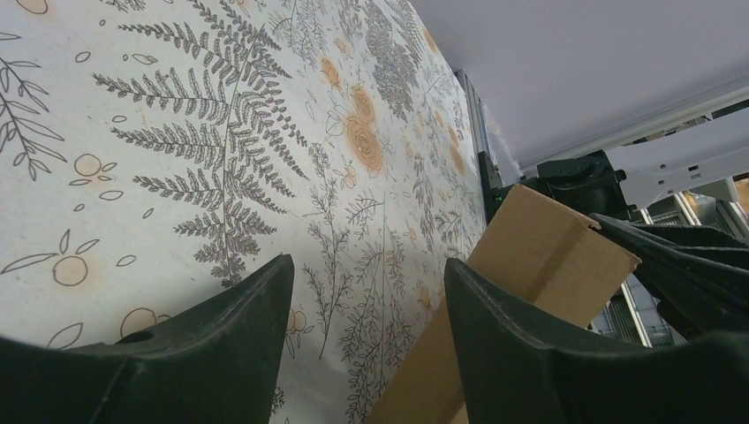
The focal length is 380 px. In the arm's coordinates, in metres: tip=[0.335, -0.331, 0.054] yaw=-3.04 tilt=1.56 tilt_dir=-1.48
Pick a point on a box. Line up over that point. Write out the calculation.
Box: pixel (541, 255)
Where the gripper would land: (292, 295)
Gap right in the image ≈ 0.018 m
Gap up in the image ≈ -0.010 m, ignoring height (the point only appears above the landing spot because of the viewpoint)
Image right, in the arm's axes = (cos(yaw), sin(yaw)) = (cos(-3.04), sin(-3.04)) = (-0.995, -0.101)
Image up, in the arm's axes = (-sin(yaw), cos(yaw)) = (0.101, -0.995)
Move = gap right * image right + gap up * image up = 0.018 * (-0.995, -0.101) + (-0.010) * (0.101, -0.995) = (-0.019, 0.008) m
Target = tip + move = (0.335, -0.331) + (-0.019, 0.008) = (0.316, -0.323) m
Distance to move = sqrt((-0.019)^2 + 0.008^2) = 0.021 m
Already lined up (within 0.02 m)? 0.021 >= 0.02, so no
